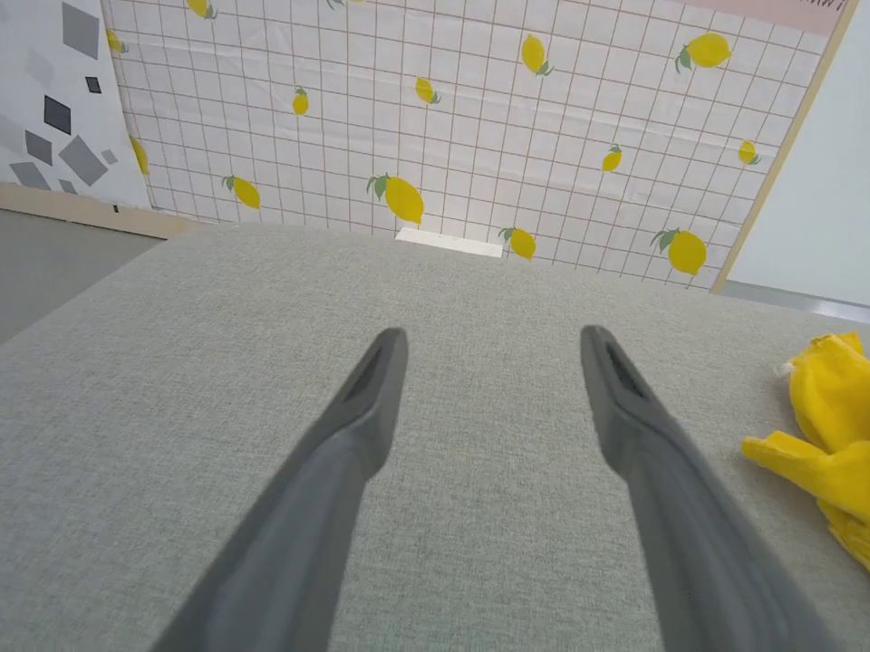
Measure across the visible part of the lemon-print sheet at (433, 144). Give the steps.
Physical span ≈ 122.6 cm
Endpoints: (140, 144), (779, 144)
Span in pixels = 779 - 140 = 639 px
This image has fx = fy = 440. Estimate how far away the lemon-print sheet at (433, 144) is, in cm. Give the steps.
Depth = focal length * physical span / span in pixels = 440 * 122.6 / 639 = 84.4 cm
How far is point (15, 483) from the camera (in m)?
0.177
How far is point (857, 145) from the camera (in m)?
0.899
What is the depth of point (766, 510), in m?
0.208
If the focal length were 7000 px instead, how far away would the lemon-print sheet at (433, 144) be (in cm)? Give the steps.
Depth = focal length * physical span / span in pixels = 7000 * 122.6 / 639 = 1343.0 cm
